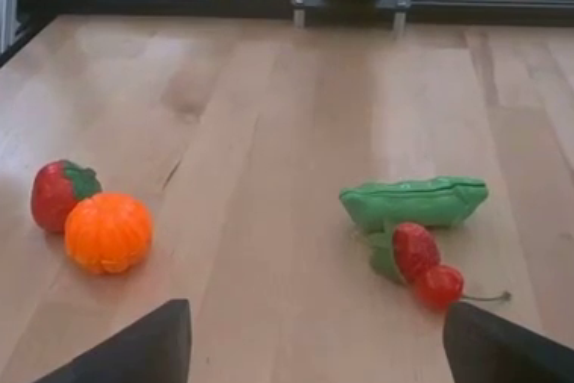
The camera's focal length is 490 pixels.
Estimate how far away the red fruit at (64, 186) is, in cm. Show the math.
Physical size ~ 4.6 cm
Edge pixels: (34, 219), (83, 167)
Apparent size = sqrt((83 - 34)**2 + (219 - 167)**2) = 71 px
Distance from the camera = focal length * physical size / apparent size = 490 * 4.6 / 71 = 31.7 cm
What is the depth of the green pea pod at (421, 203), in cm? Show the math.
Physical size ~ 9.1 cm
Edge pixels: (347, 210), (487, 197)
Apparent size = sqrt((487 - 347)**2 + (210 - 197)**2) = 141 px
Distance from the camera = focal length * physical size / apparent size = 490 * 9.1 / 141 = 31.6 cm
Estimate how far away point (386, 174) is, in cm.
36.6
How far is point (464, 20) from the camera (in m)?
0.541
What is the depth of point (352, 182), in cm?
36.1
